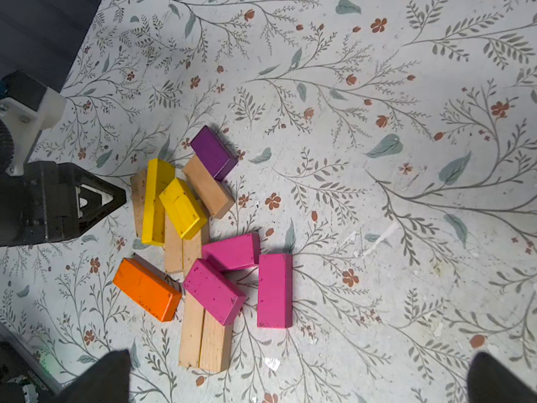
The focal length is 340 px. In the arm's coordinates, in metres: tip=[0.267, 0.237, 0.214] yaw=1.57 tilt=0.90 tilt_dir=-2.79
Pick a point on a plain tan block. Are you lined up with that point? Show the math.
Plain tan block: pixel (209, 190)
Spot straight below the gripper: (404, 336)
Error right in the image ~ -0.190 m
Error up in the image ~ 0.132 m
Image right, in the arm's axes = (cos(yaw), sin(yaw)) = (cos(1.57), sin(1.57)) = (0.001, 1.000)
Image up, in the arm's axes = (-sin(yaw), cos(yaw)) = (-1.000, 0.001)
Move = error right * image right + error up * image up = -0.190 * (0.001, 1.000) + 0.132 * (-1.000, 0.001) = (-0.132, -0.190) m
Target = tip + move = (0.267, 0.237) + (-0.132, -0.190) = (0.135, 0.047) m
Distance to move = sqrt((-0.132)**2 + (-0.190)**2) = 0.231 m
Lined up (within 0.02 m)? 0.231 >= 0.02, so no
